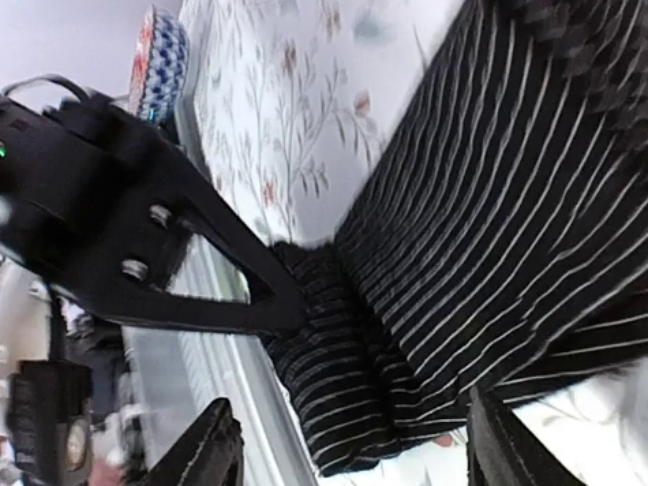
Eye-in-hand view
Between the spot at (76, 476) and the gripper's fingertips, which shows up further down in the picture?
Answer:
The spot at (76, 476) is further down in the picture.
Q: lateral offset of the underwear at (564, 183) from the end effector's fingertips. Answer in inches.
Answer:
2 inches right or so.
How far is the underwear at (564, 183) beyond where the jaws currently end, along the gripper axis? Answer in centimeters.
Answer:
Something like 3 centimeters.
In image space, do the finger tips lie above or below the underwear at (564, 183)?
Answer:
The finger tips appear below the underwear at (564, 183) in the image.
